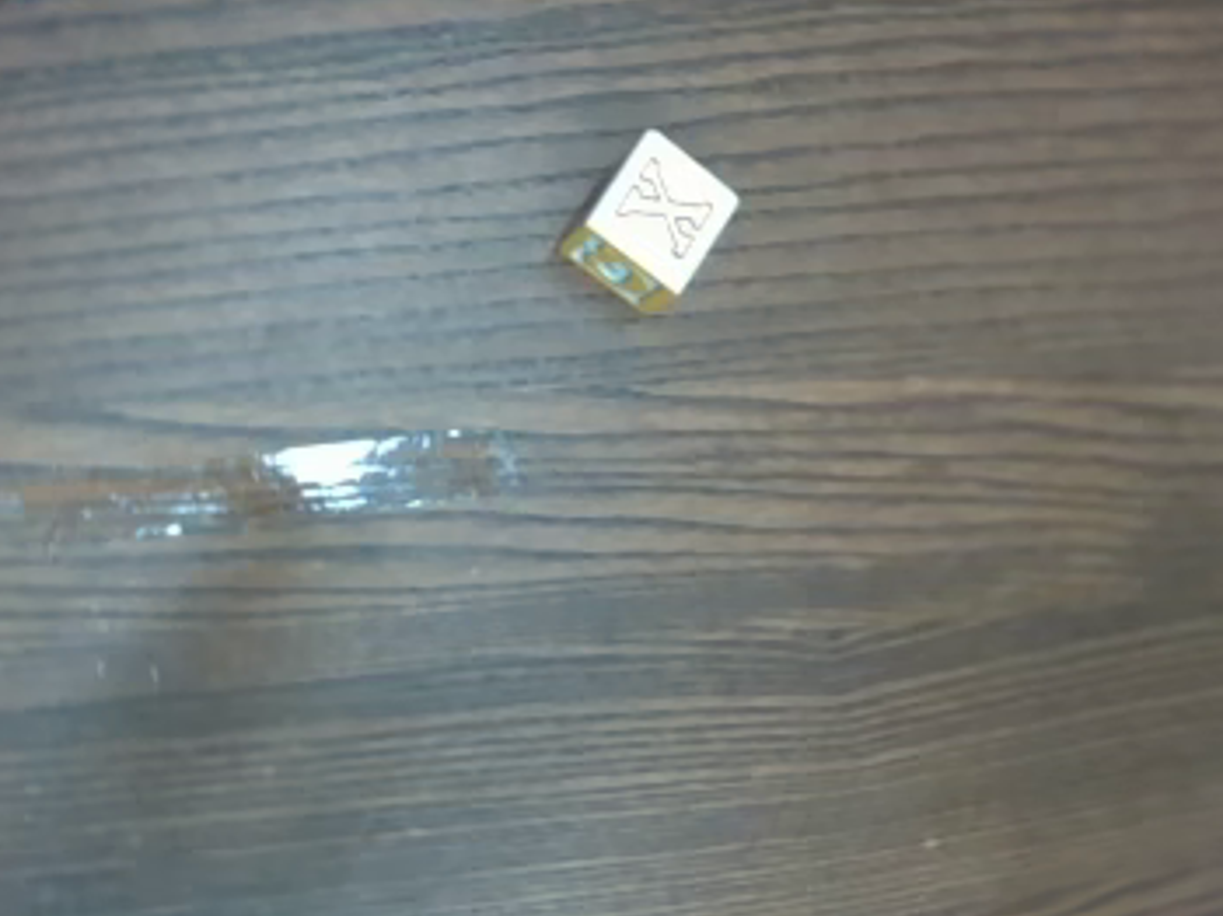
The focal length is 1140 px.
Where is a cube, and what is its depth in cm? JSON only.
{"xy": [658, 218], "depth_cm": 28.4}
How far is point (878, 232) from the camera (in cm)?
33.3
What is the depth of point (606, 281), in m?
0.307
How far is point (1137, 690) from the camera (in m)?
0.368
